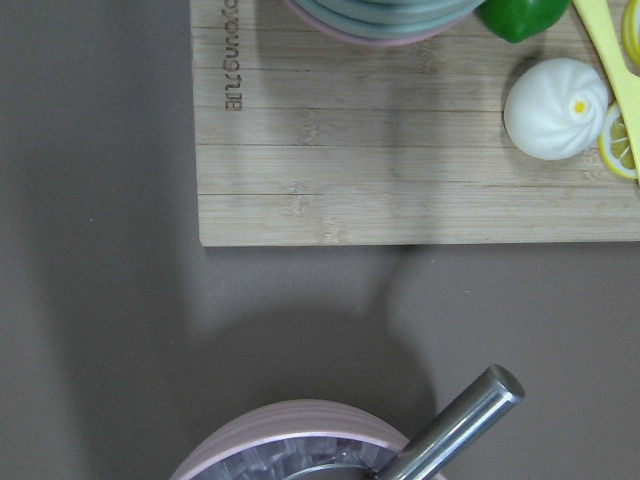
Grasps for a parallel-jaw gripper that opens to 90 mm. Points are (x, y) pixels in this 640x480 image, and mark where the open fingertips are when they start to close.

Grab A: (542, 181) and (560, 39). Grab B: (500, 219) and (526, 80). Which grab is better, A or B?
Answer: A

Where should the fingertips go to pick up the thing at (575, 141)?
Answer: [[540, 43], [550, 177]]

